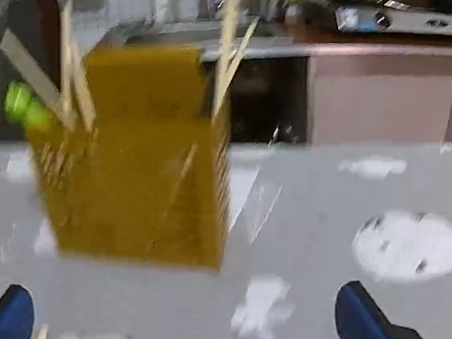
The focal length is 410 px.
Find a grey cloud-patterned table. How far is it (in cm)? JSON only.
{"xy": [314, 213], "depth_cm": 37.6}
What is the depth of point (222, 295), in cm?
30.0
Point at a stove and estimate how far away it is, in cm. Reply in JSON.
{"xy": [413, 14], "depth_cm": 102.5}
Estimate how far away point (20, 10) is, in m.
1.496
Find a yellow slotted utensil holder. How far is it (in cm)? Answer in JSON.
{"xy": [141, 193], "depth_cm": 30.7}
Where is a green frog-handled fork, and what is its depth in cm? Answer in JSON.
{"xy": [22, 107], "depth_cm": 29.3}
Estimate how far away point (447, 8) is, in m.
1.133
